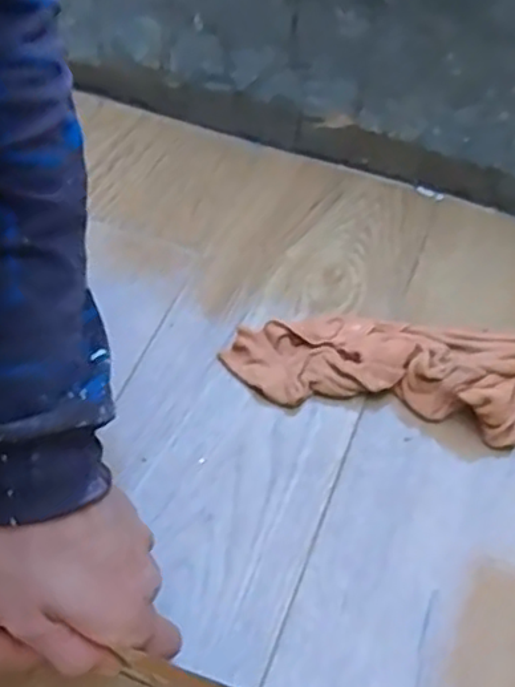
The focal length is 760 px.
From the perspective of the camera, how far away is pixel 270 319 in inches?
21.60

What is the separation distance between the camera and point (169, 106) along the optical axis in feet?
2.226

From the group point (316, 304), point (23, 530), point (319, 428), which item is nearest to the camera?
point (23, 530)

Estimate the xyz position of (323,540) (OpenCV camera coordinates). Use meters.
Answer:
(0.039, 0.117, 0.451)

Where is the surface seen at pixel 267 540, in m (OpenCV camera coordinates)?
(0.006, 0.117, 0.448)

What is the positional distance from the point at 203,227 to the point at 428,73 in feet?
0.642

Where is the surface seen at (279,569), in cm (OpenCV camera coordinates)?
(1.3, 13.1, 43.8)

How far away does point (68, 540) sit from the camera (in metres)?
0.316

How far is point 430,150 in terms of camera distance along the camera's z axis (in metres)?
0.631

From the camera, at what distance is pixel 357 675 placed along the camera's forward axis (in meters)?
0.404

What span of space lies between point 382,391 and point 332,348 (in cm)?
4.4

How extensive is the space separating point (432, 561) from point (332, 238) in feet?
0.881

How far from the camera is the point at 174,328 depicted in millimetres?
540

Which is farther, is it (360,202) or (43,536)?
(360,202)

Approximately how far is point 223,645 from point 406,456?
17.4 cm

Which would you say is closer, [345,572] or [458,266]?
[345,572]

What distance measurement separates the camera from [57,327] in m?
0.321

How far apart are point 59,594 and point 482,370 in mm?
305

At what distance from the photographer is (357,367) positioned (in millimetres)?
513

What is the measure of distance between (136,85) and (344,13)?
0.192 meters

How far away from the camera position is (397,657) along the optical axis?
0.412 metres

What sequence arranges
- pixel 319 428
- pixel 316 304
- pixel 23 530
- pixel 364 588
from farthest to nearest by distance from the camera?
pixel 316 304 → pixel 319 428 → pixel 364 588 → pixel 23 530

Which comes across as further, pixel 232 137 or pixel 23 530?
pixel 232 137
